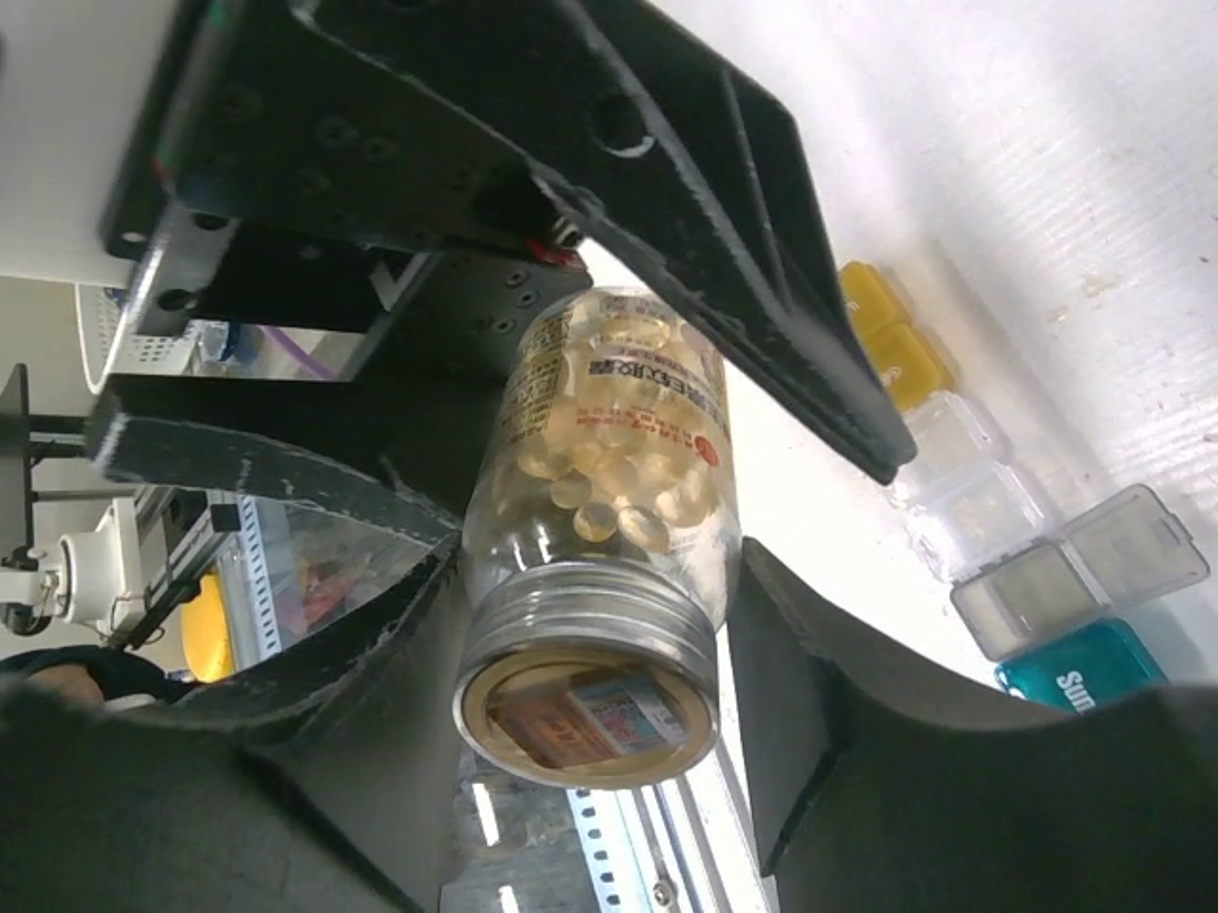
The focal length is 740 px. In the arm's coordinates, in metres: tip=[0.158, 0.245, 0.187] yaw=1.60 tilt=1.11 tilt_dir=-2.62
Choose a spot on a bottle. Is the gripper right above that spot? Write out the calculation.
Bottle: pixel (602, 522)
Where the gripper would land: (917, 522)
Error right in the image ~ 0.023 m, after correcting for the viewing angle (in raw pixels, the point is left of the landing spot)
Error up in the image ~ 0.006 m
Image right, in the arm's axes = (cos(yaw), sin(yaw)) = (cos(1.60), sin(1.60)) = (-0.029, 1.000)
Image up, in the arm's axes = (-sin(yaw), cos(yaw)) = (-1.000, -0.029)
Move = error right * image right + error up * image up = 0.023 * (-0.029, 1.000) + 0.006 * (-1.000, -0.029) = (-0.007, 0.023) m
New position = tip + move = (0.158, 0.245) + (-0.007, 0.023) = (0.151, 0.268) m
Distance to move = sqrt((-0.007)**2 + 0.023**2) = 0.024 m
Lined up (within 0.02 m)? 0.024 >= 0.02, so no
